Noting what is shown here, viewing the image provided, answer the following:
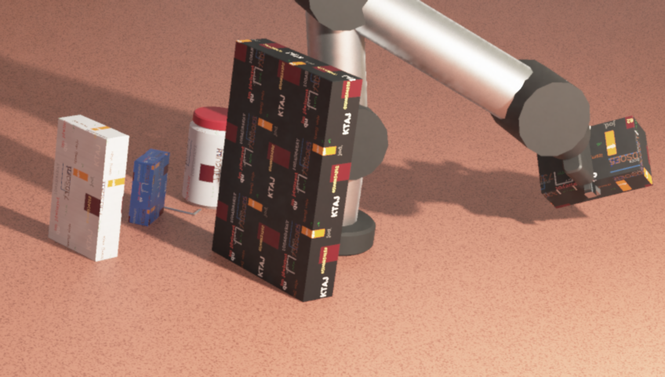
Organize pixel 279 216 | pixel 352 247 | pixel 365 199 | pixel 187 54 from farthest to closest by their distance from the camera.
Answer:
pixel 187 54
pixel 365 199
pixel 352 247
pixel 279 216

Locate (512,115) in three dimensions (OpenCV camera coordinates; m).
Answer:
(0.237, -0.096, 2.381)

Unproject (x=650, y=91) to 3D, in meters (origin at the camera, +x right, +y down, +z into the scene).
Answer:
(0.637, -0.194, 3.617)

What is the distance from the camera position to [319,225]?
7.478 feet

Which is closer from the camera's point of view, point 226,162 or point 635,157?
point 226,162

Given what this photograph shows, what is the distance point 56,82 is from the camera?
10.228 ft

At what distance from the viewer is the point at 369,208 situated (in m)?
2.695

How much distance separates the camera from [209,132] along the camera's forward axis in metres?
2.562

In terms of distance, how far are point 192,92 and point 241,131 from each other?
829mm

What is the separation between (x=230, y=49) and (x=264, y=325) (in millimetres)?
1354

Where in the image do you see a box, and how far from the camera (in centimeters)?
[88, 187], 233.3 centimeters

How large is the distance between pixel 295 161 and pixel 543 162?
1.628 feet

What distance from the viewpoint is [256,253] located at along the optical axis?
7.762 feet

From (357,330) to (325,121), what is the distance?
0.859 ft

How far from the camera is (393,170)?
9.491 feet

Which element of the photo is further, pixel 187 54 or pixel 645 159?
pixel 187 54

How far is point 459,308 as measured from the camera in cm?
235.8

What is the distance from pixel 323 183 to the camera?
7.414ft
